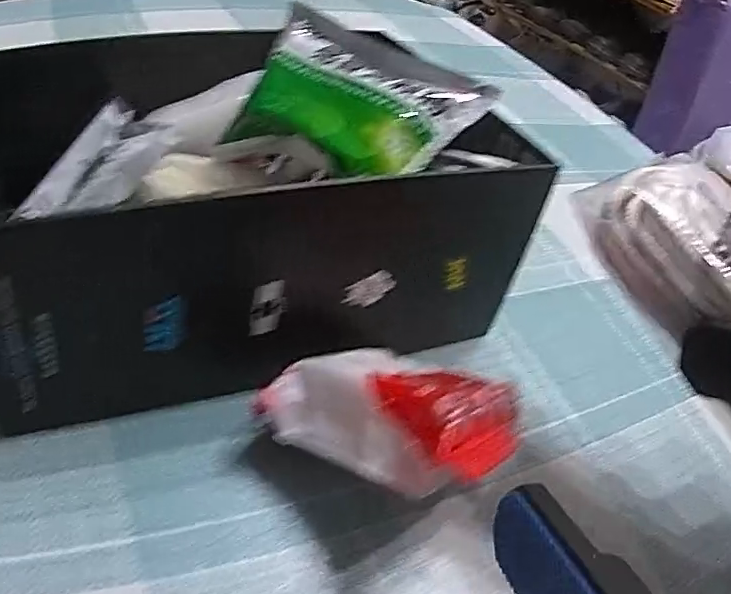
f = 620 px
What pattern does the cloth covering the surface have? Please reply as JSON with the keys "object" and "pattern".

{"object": "cloth", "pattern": "checked"}

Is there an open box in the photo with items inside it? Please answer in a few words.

Yes, there is.

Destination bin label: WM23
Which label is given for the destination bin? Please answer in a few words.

WM23

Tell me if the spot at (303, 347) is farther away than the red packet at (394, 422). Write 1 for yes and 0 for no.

1

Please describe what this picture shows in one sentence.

A black open-topped box holding several packets, including a green and silver one, stands on a checked cloth, with a red and white packet lying in front of it and other items at the right.

